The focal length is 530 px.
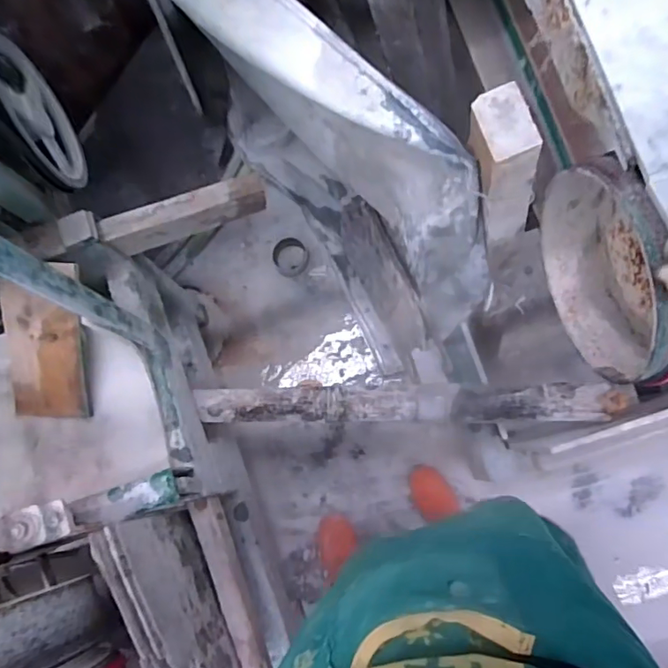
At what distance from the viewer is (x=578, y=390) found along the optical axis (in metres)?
0.823

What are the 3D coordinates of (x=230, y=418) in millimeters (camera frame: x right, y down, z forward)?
(-188, 164, 973)

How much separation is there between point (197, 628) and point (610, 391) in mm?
729

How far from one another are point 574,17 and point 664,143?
0.505 feet

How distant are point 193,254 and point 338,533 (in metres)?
0.752

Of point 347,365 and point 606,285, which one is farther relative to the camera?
point 347,365

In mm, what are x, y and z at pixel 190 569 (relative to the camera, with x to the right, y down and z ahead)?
(-228, 381, 811)

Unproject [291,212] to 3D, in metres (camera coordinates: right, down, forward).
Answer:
(-0.100, -0.283, 1.361)

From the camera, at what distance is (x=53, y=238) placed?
2.848 feet

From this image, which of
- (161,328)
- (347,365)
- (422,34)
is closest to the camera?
(422,34)

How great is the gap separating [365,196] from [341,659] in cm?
87.6

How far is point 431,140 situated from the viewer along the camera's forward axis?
25.54 inches

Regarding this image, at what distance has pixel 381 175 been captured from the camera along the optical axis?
0.937 meters

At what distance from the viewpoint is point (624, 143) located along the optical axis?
0.520m

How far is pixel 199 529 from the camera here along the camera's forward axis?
33.98 inches

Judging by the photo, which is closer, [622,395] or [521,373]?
[622,395]

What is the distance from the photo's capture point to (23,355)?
86.7 centimetres

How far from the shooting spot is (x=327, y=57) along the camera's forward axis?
0.707m

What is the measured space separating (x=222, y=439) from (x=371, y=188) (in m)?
0.567

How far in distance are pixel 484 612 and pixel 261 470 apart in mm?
954

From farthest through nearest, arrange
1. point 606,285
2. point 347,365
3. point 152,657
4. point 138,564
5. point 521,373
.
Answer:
point 347,365, point 521,373, point 606,285, point 138,564, point 152,657

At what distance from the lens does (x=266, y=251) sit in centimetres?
136.0

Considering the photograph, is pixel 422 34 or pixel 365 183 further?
pixel 365 183
